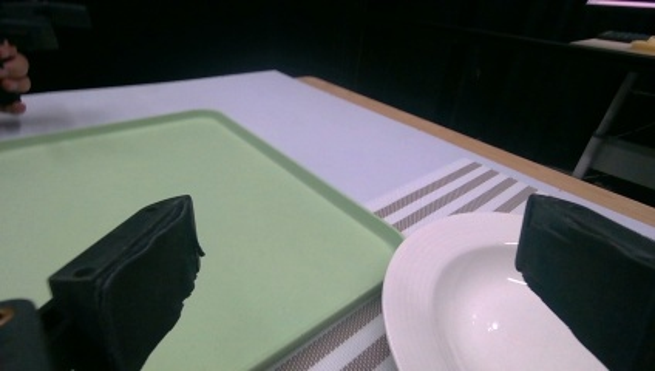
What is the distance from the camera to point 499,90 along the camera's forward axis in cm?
166.0

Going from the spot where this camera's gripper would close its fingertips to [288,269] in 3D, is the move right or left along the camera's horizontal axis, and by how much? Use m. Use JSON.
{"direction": "left", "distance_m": 0.036}

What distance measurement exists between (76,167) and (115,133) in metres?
0.088

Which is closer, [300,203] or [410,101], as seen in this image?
[300,203]

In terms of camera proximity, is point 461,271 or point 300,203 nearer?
point 461,271

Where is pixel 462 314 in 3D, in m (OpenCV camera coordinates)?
(0.086, 0.081, 0.210)

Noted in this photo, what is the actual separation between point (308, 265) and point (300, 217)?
0.196ft

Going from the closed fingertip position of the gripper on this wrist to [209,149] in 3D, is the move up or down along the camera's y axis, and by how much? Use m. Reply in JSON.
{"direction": "up", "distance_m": 0.052}

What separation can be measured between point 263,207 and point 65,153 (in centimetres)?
23.8

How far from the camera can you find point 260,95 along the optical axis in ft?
1.972

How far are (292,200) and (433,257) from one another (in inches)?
5.74

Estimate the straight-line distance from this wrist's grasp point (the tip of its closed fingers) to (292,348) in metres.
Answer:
0.114

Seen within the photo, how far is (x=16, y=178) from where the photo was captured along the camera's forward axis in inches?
12.26

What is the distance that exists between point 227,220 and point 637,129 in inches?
68.49

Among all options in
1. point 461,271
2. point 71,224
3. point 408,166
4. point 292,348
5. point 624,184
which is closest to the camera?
point 292,348

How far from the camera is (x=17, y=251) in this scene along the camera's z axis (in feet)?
0.769

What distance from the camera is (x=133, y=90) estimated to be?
573 millimetres

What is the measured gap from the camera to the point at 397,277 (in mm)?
199

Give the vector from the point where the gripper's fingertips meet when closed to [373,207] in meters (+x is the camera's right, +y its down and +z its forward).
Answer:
(0.036, 0.012, 0.208)

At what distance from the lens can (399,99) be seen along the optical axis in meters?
1.773

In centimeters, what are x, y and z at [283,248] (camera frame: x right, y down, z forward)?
(-3.3, 4.8, 26.1)

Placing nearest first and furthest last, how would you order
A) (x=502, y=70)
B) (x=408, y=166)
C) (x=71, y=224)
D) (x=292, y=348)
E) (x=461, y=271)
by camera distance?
(x=292, y=348) → (x=461, y=271) → (x=71, y=224) → (x=408, y=166) → (x=502, y=70)

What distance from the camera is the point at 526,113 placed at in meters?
1.633

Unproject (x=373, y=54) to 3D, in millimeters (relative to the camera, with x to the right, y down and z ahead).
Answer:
(239, -669, 1702)

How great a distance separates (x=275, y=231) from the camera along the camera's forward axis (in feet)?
0.914

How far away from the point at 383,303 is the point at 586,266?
0.120 metres
